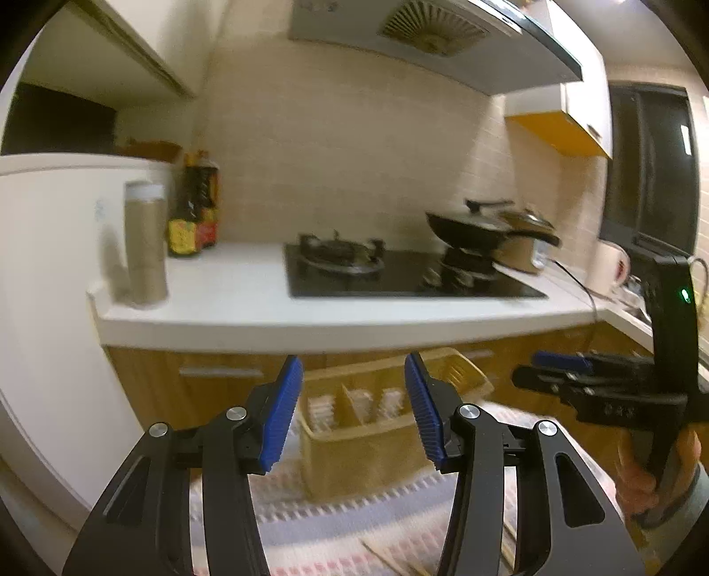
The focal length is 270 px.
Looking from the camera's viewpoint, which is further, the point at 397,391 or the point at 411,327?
the point at 411,327

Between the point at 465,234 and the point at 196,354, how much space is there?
2.315 feet

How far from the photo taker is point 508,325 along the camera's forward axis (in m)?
0.521

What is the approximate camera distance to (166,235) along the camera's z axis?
0.581 metres

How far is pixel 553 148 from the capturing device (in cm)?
104.6

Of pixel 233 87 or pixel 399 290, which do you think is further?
pixel 233 87

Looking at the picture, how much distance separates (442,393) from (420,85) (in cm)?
111.6

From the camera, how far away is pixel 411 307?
19.35 inches

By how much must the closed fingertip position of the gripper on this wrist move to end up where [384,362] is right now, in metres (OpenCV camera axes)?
(0.031, 0.035, 0.139)

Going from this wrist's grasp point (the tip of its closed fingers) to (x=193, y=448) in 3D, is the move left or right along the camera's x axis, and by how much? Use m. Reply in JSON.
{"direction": "left", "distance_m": 0.046}

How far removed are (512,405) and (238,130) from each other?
1.252m

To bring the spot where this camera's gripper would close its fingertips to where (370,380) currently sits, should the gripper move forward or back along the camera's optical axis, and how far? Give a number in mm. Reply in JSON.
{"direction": "forward", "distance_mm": 134}

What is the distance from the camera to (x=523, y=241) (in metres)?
0.917

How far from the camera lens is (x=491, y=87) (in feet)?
2.566

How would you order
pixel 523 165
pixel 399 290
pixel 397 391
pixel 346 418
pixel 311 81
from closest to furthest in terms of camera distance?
pixel 346 418 → pixel 397 391 → pixel 399 290 → pixel 311 81 → pixel 523 165

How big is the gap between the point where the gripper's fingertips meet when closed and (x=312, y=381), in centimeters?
12.3

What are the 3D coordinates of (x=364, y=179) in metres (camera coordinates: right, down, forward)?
(0.034, -0.402, 0.899)

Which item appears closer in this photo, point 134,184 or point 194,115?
point 134,184

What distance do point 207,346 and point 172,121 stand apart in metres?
0.789

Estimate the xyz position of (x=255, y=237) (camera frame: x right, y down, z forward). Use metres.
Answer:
(-0.341, -0.193, 0.875)

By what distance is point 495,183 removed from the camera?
1.039m

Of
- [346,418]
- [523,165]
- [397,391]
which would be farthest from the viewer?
[523,165]

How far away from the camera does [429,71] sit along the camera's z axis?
77.7cm

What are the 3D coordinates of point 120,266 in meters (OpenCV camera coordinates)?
(-0.440, -0.050, 0.370)

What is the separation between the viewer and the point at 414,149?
89.9 cm

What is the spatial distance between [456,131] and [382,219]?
497 mm

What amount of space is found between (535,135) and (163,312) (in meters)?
1.619
